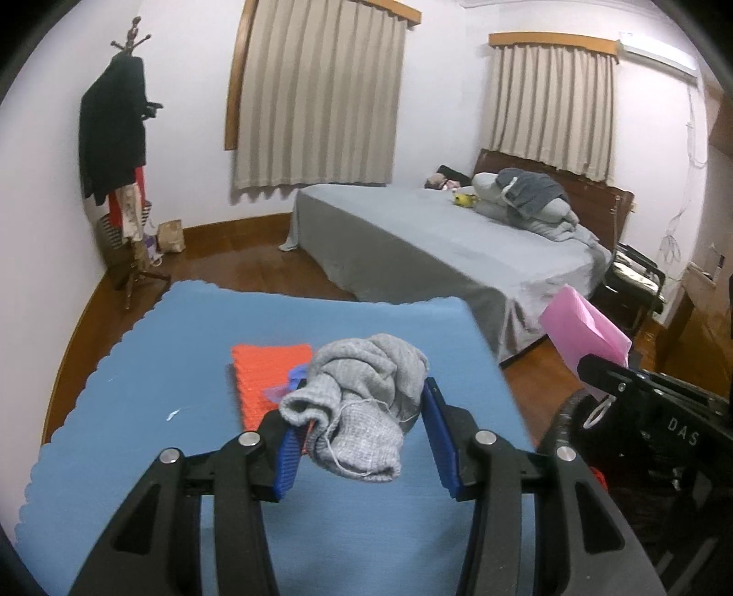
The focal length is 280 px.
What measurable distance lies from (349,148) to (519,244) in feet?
6.097

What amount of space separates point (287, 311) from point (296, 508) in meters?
0.313

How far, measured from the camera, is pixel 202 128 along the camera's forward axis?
157.4 cm

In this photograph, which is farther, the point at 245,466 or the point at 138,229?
the point at 138,229

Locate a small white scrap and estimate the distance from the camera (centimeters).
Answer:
[172, 414], 24.8 centimeters

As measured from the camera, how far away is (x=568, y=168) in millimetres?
1784

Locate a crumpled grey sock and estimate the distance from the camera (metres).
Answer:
[366,390], 0.097 metres

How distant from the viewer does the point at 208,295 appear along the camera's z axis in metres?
0.469

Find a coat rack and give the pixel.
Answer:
(132,36)

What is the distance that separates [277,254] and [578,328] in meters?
2.029

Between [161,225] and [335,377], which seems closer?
[335,377]

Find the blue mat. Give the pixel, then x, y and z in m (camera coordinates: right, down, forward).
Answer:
(160, 366), at (-0.281, 0.075, 0.303)

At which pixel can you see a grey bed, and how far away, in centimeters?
(435, 242), 102.3 centimeters

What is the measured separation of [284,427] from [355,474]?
0.086 feet

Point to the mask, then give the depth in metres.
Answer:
[582, 330], 0.144 metres

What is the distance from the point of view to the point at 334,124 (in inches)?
82.07

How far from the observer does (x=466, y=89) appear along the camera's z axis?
95.06 inches

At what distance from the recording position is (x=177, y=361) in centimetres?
31.9

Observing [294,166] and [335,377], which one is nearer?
[335,377]

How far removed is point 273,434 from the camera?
0.077m

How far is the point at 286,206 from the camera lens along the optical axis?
233.8cm

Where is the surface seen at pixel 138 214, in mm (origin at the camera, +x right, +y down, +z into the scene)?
(-1279, -544, 1113)

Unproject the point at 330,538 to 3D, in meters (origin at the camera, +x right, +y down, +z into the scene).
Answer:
(-0.030, 0.185, 0.173)
